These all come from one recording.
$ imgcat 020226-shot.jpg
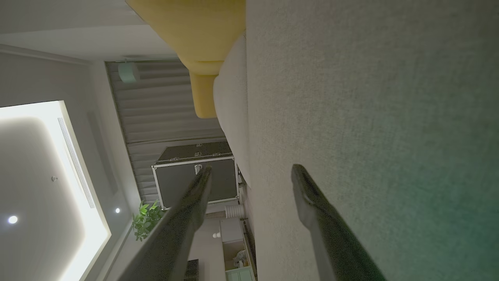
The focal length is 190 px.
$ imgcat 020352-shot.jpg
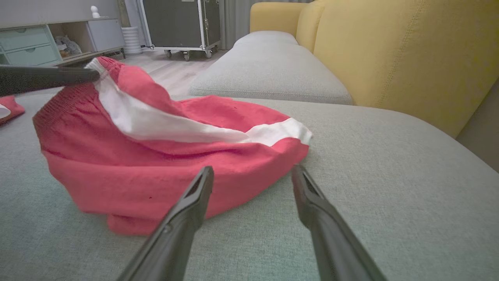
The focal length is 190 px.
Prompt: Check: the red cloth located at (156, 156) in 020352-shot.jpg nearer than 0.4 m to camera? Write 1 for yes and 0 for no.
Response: 1

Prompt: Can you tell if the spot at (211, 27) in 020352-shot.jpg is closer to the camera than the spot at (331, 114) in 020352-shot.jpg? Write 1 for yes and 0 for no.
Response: 0

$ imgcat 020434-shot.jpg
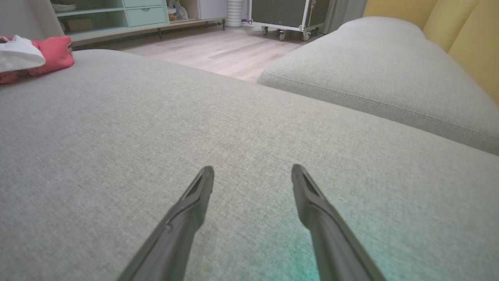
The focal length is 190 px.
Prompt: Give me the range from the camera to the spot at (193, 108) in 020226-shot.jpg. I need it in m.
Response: around 3.58 m

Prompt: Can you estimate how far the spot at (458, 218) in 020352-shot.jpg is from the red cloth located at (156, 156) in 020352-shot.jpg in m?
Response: around 0.31 m

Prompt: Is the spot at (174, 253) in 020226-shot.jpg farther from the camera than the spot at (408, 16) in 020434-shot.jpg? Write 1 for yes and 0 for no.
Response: 0

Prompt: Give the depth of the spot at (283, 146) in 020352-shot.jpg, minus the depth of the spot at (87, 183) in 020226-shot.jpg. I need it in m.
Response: -2.59 m

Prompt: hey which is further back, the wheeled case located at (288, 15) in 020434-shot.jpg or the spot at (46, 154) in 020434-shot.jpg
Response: the wheeled case located at (288, 15) in 020434-shot.jpg

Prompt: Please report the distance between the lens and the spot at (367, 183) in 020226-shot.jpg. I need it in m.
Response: around 0.11 m

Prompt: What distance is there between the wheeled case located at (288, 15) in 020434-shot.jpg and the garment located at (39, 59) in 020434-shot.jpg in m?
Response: around 2.48 m

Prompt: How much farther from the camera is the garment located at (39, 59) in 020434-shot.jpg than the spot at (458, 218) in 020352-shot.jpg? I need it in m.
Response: 0.08 m

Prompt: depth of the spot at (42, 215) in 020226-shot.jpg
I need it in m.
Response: around 2.11 m

